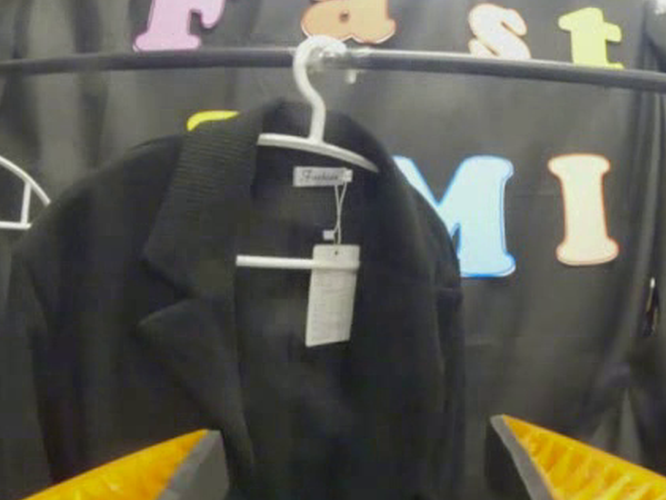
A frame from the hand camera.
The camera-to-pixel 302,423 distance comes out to 0.40 m.
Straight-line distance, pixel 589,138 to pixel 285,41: 0.80 m.
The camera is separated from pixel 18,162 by 1.02 m.
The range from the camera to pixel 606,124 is 1.12 m.
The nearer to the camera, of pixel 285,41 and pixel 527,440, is pixel 527,440.
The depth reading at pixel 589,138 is 1.12 m.
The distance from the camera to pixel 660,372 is 1.05 m.
